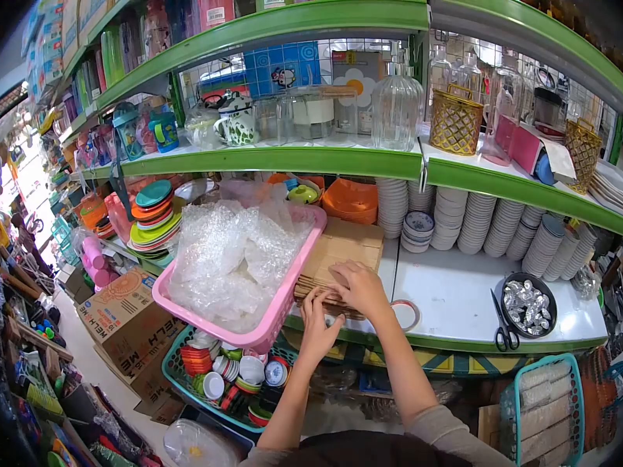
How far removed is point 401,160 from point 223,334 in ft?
1.333

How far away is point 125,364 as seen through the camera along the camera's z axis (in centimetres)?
48.5

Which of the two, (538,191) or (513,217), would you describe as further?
(513,217)

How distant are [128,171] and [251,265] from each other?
1.658 feet

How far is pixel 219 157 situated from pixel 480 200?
640 mm

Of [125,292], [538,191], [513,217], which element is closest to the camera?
[538,191]

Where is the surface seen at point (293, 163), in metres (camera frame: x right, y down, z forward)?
(-0.031, -0.119, 0.395)

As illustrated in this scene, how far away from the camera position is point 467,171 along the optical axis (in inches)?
12.19

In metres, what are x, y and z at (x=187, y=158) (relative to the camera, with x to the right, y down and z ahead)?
(-0.281, -0.167, 0.466)

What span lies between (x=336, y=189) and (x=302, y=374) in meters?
0.562

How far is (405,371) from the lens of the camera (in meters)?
0.344

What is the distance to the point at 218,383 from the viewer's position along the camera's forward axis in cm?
62.4

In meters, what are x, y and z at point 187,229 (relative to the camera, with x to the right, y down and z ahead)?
(-0.308, -0.009, 0.535)

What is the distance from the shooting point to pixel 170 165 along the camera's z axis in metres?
0.482

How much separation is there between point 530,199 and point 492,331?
1.081 feet

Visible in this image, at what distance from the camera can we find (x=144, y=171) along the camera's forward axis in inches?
20.08

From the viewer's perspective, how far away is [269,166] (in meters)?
0.409

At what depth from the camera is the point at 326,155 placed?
373 mm

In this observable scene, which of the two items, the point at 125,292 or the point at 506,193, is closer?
the point at 506,193

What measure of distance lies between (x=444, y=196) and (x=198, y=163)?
0.602 m

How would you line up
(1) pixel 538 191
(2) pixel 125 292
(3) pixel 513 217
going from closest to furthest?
(1) pixel 538 191 → (3) pixel 513 217 → (2) pixel 125 292

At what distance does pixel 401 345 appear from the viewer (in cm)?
37.0

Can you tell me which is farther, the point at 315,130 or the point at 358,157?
the point at 315,130
